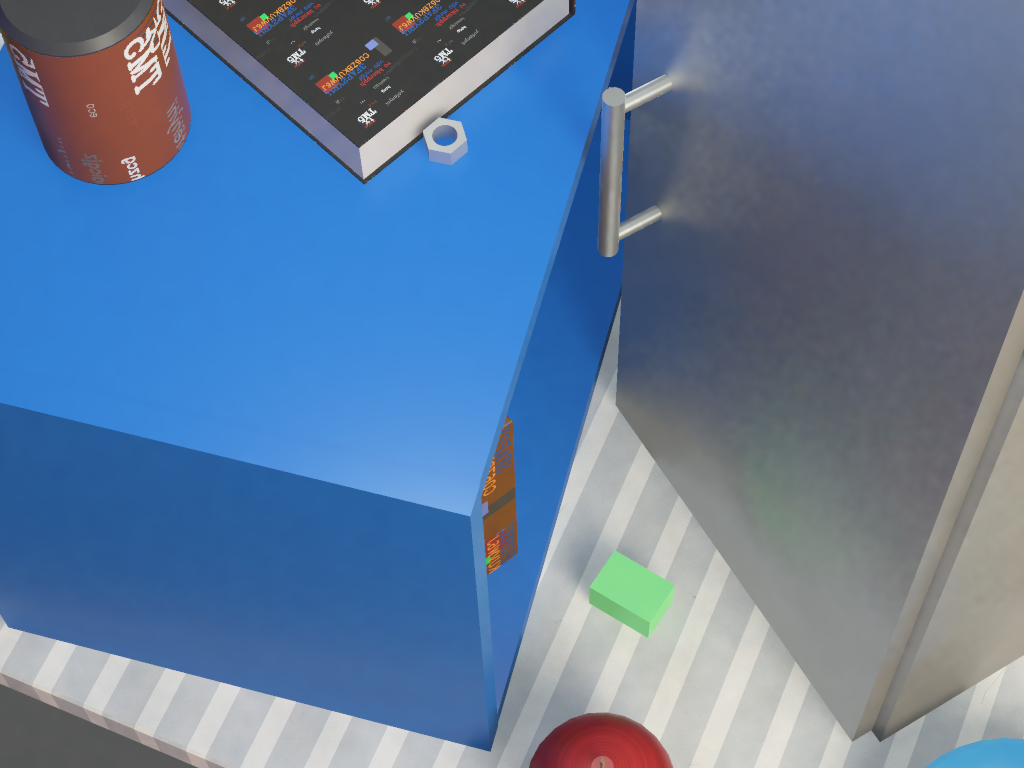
true distance the nut at (442, 131) to the block at (631, 594): 34 centimeters
the block at (631, 594) - width: 5 centimeters
gripper opening for the nut at (442, 131): 2 centimeters
farther of the nut at (442, 131) and the block at (631, 594): the block
